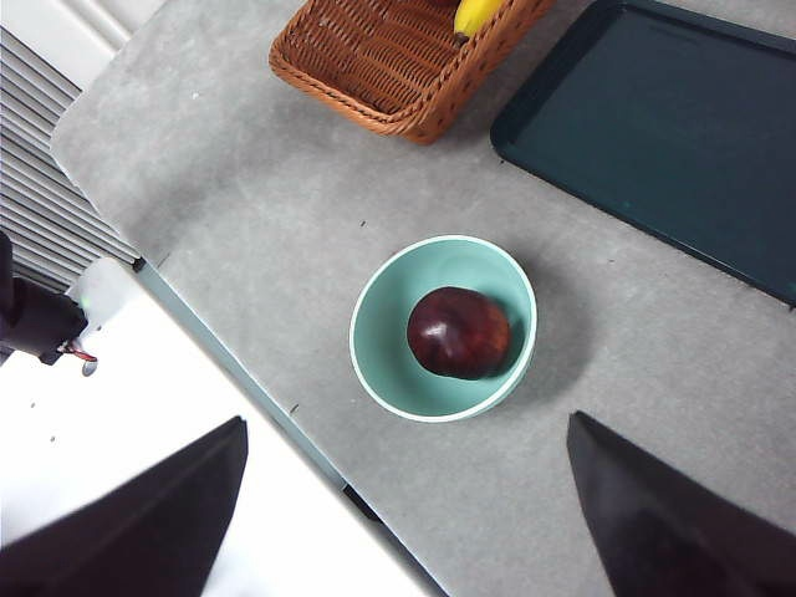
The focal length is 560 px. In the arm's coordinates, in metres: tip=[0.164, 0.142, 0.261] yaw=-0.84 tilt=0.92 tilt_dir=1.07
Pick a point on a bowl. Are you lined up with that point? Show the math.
Bowl: pixel (374, 323)
Spot straight below the gripper: (578, 531)
Offset right in the picture ≈ -0.105 m
Offset up in the picture ≈ 0.124 m
Picture right, in the arm's axes = (cos(yaw), sin(yaw)) = (cos(-0.84), sin(-0.84)) = (0.667, -0.745)
Picture up, in the arm's axes = (-sin(yaw), cos(yaw)) = (0.745, 0.667)
Move = offset right × picture right + offset up × picture up = -0.105 × (0.667, -0.745) + 0.124 × (0.745, 0.667) = (0.022, 0.161) m
Goal = tip + move = (0.164, 0.142) + (0.022, 0.161) = (0.186, 0.303) m
Length of the move = √(0.022² + 0.161²) = 0.162 m
Lined up (within 0.02 m)? 0.162 ≥ 0.02, so no
